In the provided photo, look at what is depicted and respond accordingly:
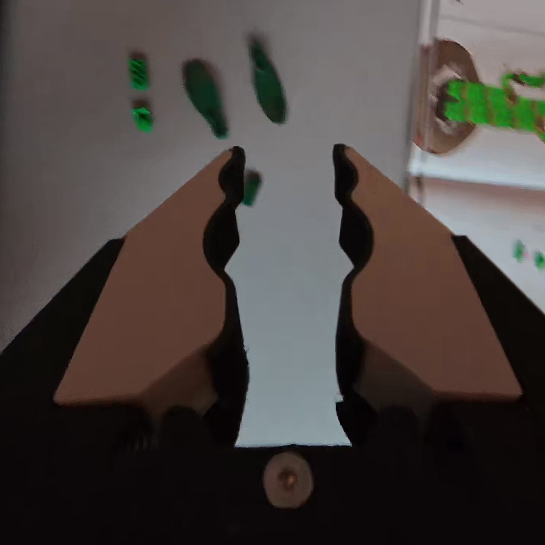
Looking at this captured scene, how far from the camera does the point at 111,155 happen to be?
0.24m

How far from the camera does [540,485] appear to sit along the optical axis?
58 millimetres

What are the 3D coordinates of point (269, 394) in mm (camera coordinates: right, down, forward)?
(1, 66, 269)

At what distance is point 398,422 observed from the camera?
0.209ft

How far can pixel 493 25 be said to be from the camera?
0.23m

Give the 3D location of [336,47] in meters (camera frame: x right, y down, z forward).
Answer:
(0.040, -0.138, 0.227)

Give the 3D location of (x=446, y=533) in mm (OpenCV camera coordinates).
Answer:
(19, 27, 52)

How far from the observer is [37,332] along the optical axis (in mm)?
79

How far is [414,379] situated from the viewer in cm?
6.9

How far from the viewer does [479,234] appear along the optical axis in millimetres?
249

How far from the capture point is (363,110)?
236mm

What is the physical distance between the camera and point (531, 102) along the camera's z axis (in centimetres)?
23.3
